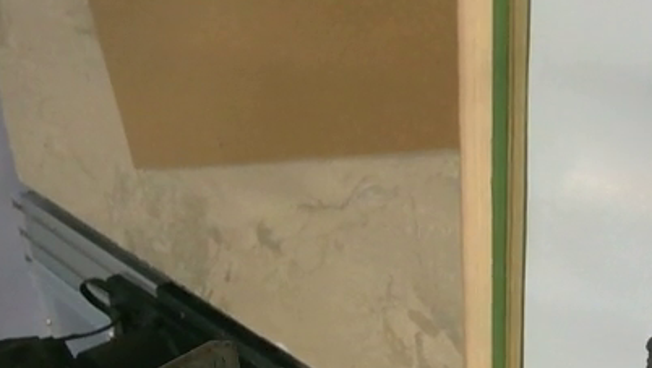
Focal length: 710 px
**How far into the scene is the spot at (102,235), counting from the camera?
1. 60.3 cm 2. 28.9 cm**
1

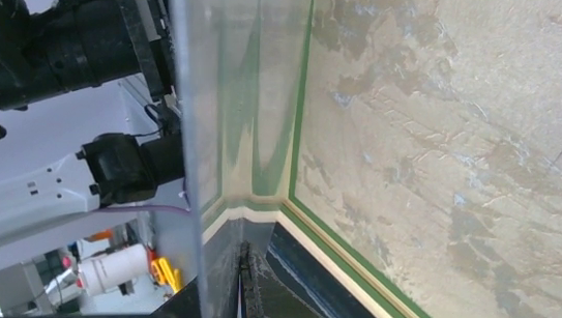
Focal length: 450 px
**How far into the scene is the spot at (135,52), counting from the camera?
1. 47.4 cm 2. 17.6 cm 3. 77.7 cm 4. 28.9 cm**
4

